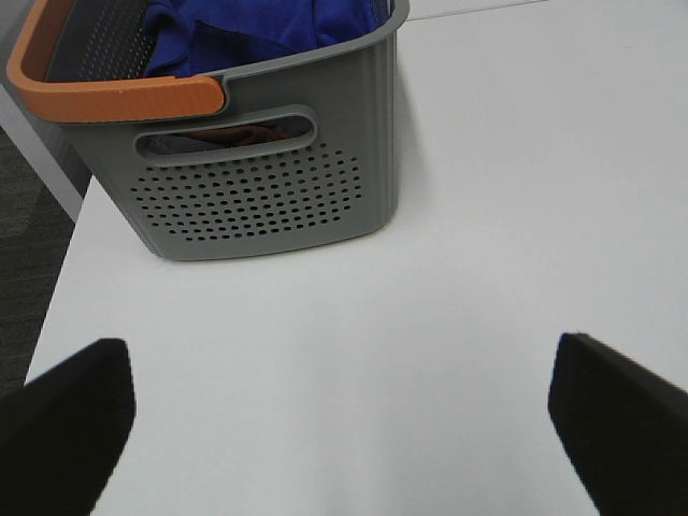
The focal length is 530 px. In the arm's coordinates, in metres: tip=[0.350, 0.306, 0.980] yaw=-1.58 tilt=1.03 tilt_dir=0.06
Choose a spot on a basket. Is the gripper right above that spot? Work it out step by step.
Basket: pixel (270, 194)
Going straight down, the gripper lands: below the image
Error right in the image ≈ -0.070 m
Error up in the image ≈ 0.217 m
Image right, in the arm's axes = (cos(yaw), sin(yaw)) = (cos(-1.58), sin(-1.58)) = (-0.009, -1.000)
Image up, in the arm's axes = (-sin(yaw), cos(yaw)) = (1.000, -0.009)
Move = error right × image right + error up × image up = -0.070 × (-0.009, -1.000) + 0.217 × (1.000, -0.009) = (0.218, 0.068) m
New position = tip + move = (0.350, 0.306) + (0.218, 0.068) = (0.568, 0.374) m
Length of the move = √(0.218² + 0.068²) = 0.228 m
Lined up (within 0.02 m)? 0.228 ≥ 0.02, so no
